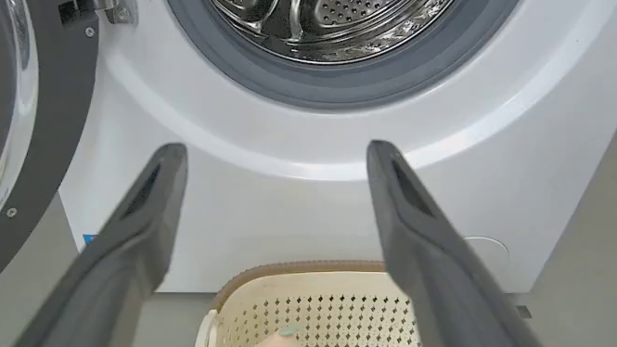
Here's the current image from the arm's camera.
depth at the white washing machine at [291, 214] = 53.3 cm
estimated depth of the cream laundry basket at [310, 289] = 53.1 cm
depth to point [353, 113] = 47.5 cm
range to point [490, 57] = 44.2 cm
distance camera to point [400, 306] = 55.0 cm
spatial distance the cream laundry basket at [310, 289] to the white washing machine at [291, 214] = 8.7 cm
